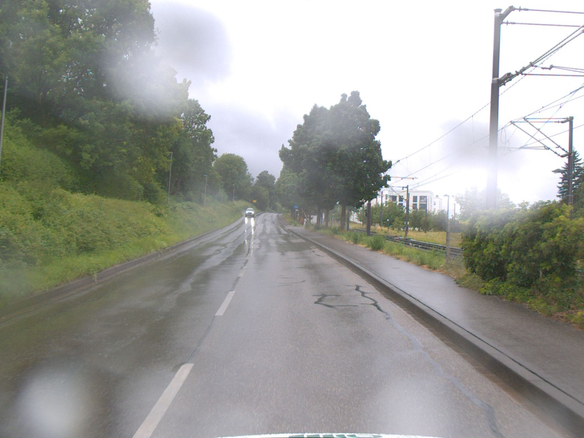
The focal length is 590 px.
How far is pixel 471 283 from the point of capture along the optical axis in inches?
468

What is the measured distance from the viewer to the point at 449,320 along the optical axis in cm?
825

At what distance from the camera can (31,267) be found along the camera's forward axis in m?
12.1

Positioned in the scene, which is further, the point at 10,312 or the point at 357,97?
the point at 357,97

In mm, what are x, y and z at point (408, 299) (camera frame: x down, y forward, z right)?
(1377, 10489, 2085)

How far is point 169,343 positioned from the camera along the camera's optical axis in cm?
742

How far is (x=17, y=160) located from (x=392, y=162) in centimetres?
2472

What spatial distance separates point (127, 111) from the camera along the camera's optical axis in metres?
38.3

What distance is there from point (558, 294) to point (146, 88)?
3873 centimetres

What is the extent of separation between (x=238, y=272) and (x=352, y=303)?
5.96 meters

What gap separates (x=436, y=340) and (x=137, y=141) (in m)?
38.8

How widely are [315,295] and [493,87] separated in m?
8.17

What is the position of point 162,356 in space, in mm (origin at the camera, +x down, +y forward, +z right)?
(1469, 6629, -1451)

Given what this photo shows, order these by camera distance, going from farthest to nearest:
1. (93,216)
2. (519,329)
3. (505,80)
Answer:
1. (93,216)
2. (505,80)
3. (519,329)

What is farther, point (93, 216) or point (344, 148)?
point (344, 148)

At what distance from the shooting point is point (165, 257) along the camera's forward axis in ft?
72.1

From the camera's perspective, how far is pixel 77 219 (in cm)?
1643

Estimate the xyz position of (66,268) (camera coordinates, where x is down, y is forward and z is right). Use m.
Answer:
(0.99, 12.54, -4.74)

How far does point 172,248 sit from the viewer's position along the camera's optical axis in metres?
25.4

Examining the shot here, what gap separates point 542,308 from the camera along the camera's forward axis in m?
8.82

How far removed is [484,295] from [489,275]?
1.04m

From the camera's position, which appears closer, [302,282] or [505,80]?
[302,282]

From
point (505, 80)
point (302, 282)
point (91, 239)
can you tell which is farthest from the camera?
point (91, 239)
